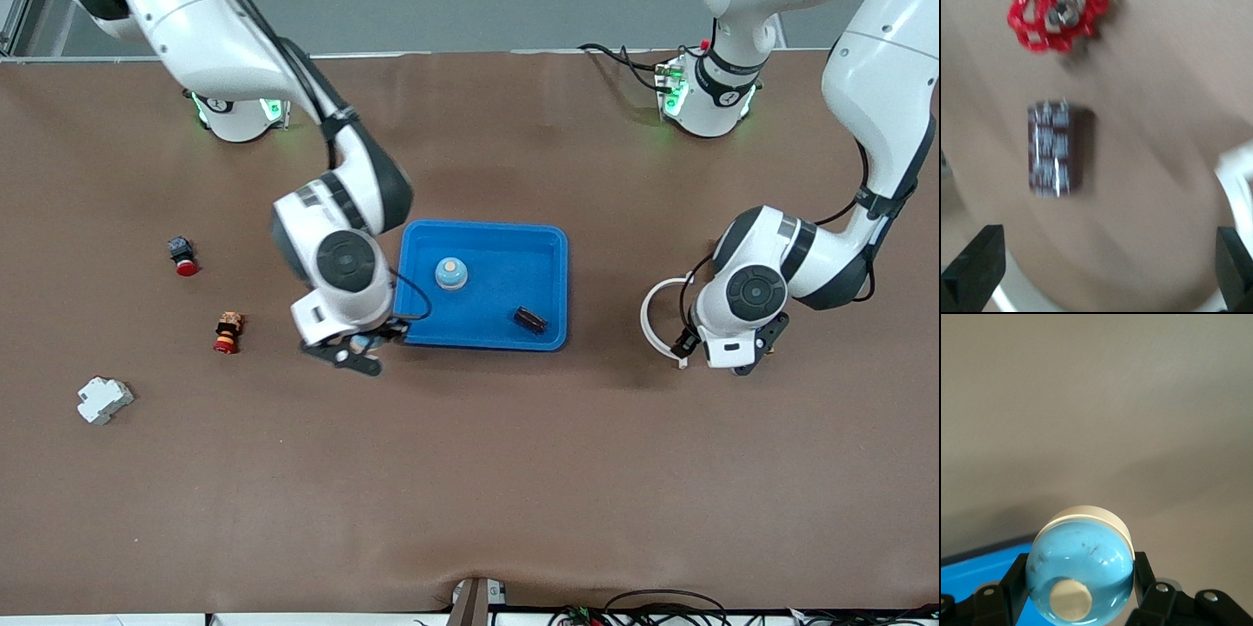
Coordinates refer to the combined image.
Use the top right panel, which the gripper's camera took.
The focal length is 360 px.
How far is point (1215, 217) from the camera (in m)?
0.19
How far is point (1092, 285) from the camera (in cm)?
22.1
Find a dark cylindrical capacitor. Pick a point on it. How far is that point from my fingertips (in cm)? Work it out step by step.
Where the fingertips would meet: pixel (1110, 246), depth ~ 16.4 cm
Dark cylindrical capacitor: pixel (1055, 147), depth ~ 18.3 cm
Forward = object depth - fingertip depth = 18.3 - 16.4 = 1.9 cm
Right of the fingertips ~ -2.9 cm
Down from the fingertips ~ -4.3 cm
Distance = sqrt(forward**2 + right**2 + down**2) = sqrt(1.9**2 + (-2.9)**2 + (-4.3)**2) = 5.5 cm
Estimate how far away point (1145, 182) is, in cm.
20.1
